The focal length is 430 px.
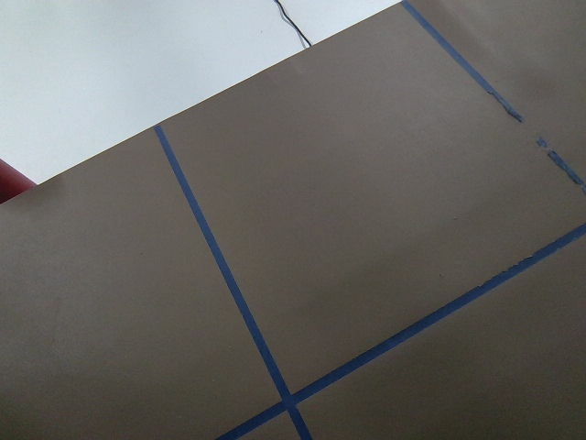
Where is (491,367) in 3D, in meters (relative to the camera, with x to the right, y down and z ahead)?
(0.196, 0.143, 0.421)

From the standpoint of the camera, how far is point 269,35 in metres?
0.771

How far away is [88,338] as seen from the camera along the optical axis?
48.4 cm

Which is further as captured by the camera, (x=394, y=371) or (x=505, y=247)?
(x=505, y=247)

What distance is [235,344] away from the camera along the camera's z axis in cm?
46.1

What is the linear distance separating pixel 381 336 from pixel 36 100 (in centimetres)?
74.2

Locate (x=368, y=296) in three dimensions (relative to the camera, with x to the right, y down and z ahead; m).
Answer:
(0.082, 0.081, 0.463)

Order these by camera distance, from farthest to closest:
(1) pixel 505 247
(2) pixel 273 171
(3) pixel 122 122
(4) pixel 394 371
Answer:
(3) pixel 122 122
(2) pixel 273 171
(1) pixel 505 247
(4) pixel 394 371

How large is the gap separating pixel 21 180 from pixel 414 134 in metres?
0.568

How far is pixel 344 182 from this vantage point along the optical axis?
0.521m

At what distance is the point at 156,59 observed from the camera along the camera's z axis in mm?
784

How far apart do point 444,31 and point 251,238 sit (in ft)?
1.301

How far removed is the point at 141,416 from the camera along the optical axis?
44.3 cm

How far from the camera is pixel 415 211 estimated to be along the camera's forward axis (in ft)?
1.625

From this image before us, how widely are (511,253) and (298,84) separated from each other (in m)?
0.345

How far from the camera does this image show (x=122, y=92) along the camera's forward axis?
764mm

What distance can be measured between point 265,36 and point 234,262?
1.550 feet

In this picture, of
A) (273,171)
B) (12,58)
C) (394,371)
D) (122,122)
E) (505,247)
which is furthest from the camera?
(12,58)

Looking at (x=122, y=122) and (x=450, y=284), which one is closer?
(x=450, y=284)

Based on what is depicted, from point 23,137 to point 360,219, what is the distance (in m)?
0.626

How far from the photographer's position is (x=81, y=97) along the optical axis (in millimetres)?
771

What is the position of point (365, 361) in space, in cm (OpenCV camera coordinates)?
(7.4, 14.3, 43.8)

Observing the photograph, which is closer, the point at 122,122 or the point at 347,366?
the point at 347,366
